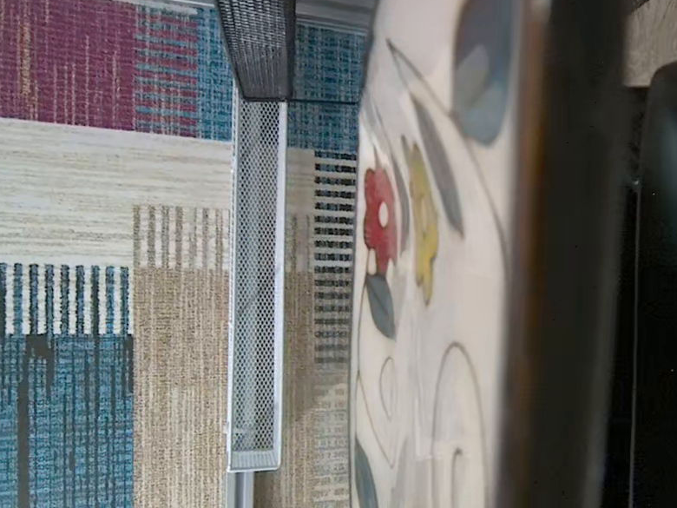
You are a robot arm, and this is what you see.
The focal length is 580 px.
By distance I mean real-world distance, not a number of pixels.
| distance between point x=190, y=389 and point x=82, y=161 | 0.258 meters |
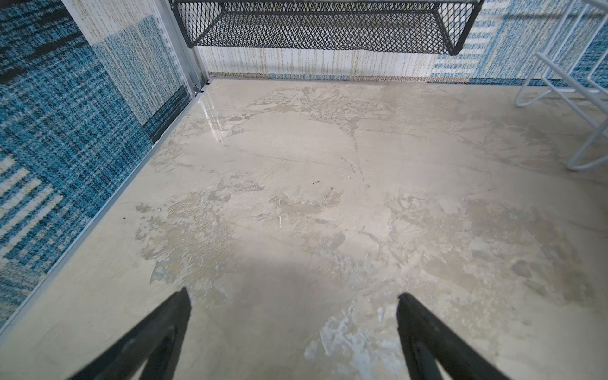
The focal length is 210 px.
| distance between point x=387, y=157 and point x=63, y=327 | 0.322 meters |
